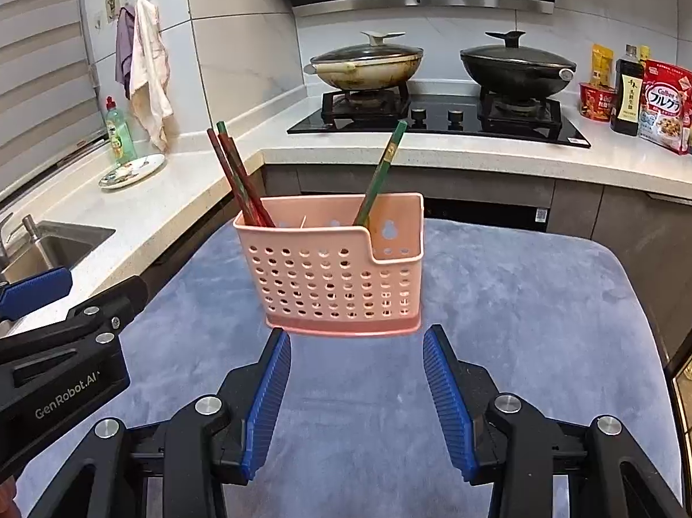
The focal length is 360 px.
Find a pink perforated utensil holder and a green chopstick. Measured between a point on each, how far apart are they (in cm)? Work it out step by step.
Pink perforated utensil holder: pixel (324, 276), depth ≈ 35.5 cm
Green chopstick: pixel (381, 170), depth ≈ 31.6 cm
Gap across the image ≈ 11.3 cm
Depth gap = 35.5 − 31.6 = 3.9 cm
Straight-line distance = √(gap across the image² + depth gap²) = √(11.3² + 3.9²) = 12.0 cm
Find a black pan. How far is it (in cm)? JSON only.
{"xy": [509, 69], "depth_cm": 71.3}
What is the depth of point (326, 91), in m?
1.270
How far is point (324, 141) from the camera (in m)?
0.803
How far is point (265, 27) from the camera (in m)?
0.969
